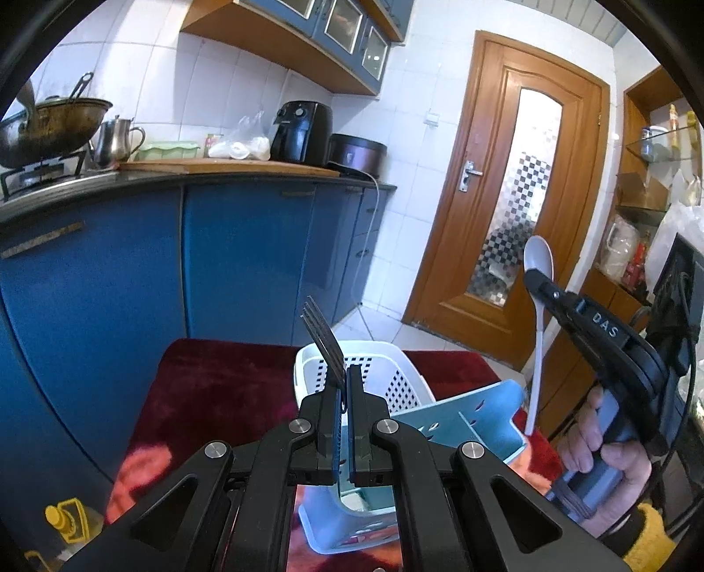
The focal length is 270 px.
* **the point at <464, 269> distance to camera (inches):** 56.2
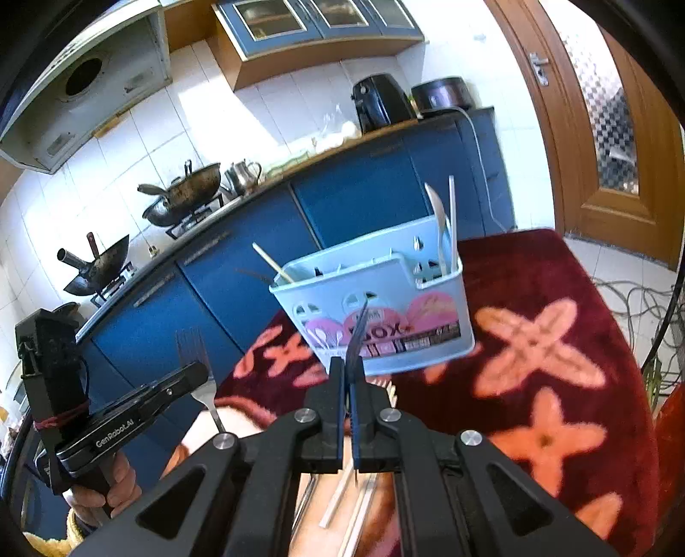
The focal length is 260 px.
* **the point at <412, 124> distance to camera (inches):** 31.3
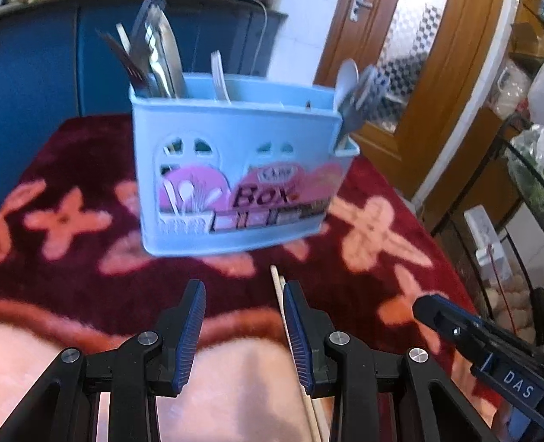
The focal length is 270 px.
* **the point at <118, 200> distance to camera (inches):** 9.8
